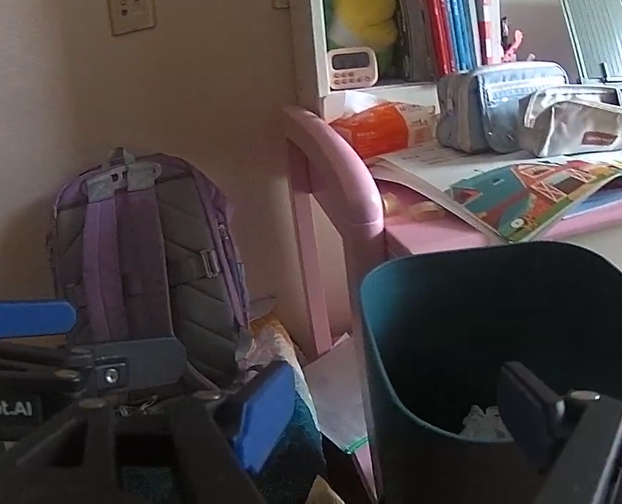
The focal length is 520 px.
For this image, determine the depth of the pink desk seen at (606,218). Maybe 486mm.
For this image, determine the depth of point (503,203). Maybe 490mm.
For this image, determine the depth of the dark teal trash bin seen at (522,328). Maybe 464mm.
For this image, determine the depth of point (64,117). Maybe 866mm.
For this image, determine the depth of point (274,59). Maybe 905mm.
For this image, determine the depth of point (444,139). Maybe 645mm.
